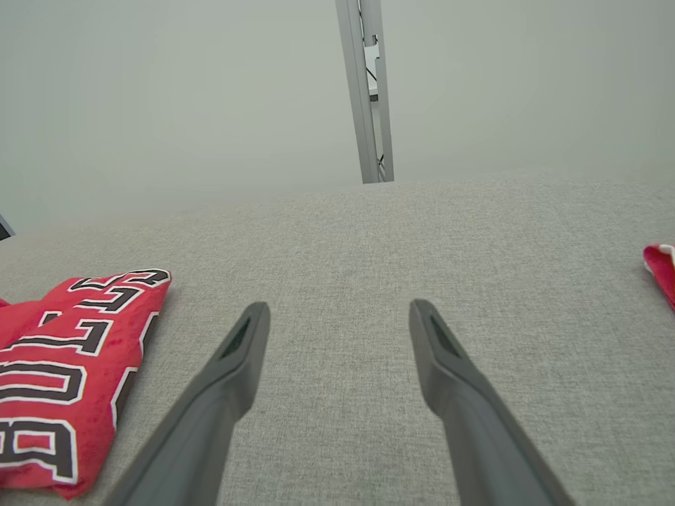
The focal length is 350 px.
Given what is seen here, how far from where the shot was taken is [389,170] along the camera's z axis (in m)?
0.714

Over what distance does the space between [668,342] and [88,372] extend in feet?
1.018

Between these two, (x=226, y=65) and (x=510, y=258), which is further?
(x=226, y=65)

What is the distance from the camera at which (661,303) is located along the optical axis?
193 millimetres

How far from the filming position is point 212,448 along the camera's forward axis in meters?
0.063

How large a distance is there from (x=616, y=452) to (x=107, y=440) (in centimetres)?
24.0

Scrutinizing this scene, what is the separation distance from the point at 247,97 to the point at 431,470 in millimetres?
684

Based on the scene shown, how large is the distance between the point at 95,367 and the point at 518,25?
694mm

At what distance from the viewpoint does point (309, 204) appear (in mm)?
401

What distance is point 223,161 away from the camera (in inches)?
29.17

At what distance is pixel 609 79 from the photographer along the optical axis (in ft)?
1.863

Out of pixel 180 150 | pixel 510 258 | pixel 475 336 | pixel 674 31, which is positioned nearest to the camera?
pixel 475 336

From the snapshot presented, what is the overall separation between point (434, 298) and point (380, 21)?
0.541 metres

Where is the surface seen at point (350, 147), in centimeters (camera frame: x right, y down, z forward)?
(2.5, -20.5, 69.4)

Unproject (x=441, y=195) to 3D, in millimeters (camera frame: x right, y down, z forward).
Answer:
(106, -59, 362)

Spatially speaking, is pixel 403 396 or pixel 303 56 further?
pixel 303 56

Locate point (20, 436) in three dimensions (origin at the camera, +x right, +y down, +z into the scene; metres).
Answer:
(-0.152, 0.087, 0.153)

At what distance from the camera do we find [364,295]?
0.237 metres

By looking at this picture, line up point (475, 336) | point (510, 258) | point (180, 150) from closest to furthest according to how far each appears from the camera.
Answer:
1. point (475, 336)
2. point (510, 258)
3. point (180, 150)

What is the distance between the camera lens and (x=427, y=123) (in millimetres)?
656

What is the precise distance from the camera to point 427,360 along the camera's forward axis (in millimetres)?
86

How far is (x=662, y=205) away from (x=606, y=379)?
0.683 ft
